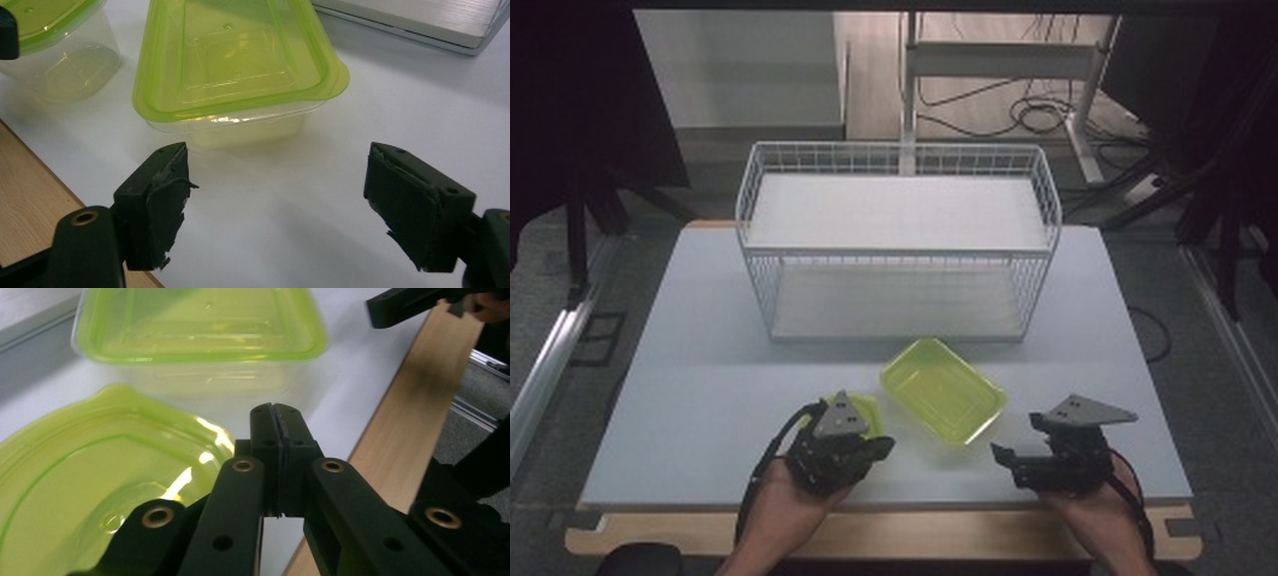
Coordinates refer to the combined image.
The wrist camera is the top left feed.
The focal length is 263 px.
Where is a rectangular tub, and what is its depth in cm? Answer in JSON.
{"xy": [234, 66], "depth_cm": 21.0}
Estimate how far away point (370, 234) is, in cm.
13.9
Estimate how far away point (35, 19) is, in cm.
17.2
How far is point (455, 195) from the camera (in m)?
0.063
